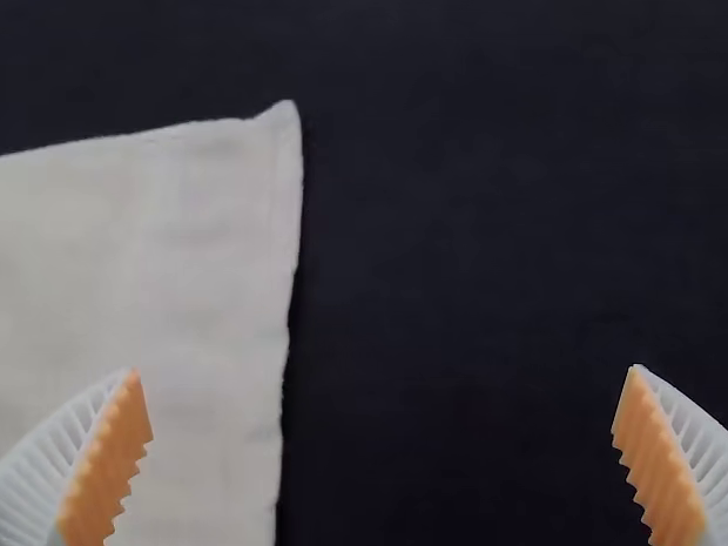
Taking depth into account, the spot at pixel [647, 145] and the spot at pixel [129, 149] are 10.1 inches apart.
Along the camera's viewing axis, the spot at pixel [27, 301] is 10.5 inches out.
Of the spot at pixel [69, 112] and the spot at pixel [197, 223], the one nearer the lens is the spot at pixel [197, 223].
The spot at pixel [647, 145] has a depth from the camera of 10.8 inches.
Of the two, the spot at pixel [211, 327] and the spot at pixel [129, 149], the farther is the spot at pixel [129, 149].
A string stretched from the spot at pixel [681, 35] to the spot at pixel [27, 301] would measure 15.2 inches.
Relative to the camera, the spot at pixel [681, 35] sits at a depth of 12.5 inches.
